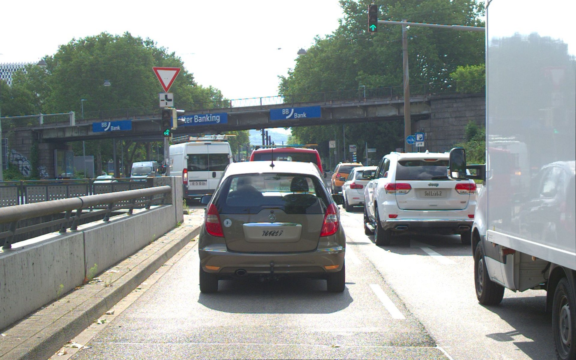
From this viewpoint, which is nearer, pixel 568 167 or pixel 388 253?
pixel 568 167

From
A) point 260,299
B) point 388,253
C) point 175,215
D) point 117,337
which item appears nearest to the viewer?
point 117,337

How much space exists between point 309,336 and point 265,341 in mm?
569

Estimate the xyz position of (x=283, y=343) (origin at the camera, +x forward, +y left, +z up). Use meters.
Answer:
(8.94, 0.03, -1.44)

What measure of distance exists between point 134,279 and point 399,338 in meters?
4.47

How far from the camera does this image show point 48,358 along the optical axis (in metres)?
7.93

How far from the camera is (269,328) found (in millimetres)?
9667

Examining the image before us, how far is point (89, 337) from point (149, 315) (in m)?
1.53

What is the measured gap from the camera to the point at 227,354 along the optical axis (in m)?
8.52

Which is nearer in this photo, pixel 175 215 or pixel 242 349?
pixel 242 349

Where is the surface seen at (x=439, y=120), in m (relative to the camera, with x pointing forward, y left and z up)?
(77.43, -11.56, 4.21)

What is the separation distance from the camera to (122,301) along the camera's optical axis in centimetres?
1141

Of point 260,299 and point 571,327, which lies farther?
point 260,299

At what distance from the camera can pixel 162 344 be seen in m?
8.89

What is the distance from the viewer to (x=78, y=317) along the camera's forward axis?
9.67 meters

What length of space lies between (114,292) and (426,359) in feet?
14.5

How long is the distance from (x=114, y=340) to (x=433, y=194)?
10.8 meters

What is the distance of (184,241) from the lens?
18427 millimetres

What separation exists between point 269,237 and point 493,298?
8.97ft

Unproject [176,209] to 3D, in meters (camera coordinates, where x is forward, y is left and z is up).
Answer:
(21.20, 2.25, -0.68)

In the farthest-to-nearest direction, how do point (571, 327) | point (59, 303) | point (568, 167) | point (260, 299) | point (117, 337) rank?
point (260, 299)
point (59, 303)
point (117, 337)
point (571, 327)
point (568, 167)

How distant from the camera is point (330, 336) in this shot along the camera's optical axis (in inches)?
371

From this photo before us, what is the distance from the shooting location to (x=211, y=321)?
10.1 m
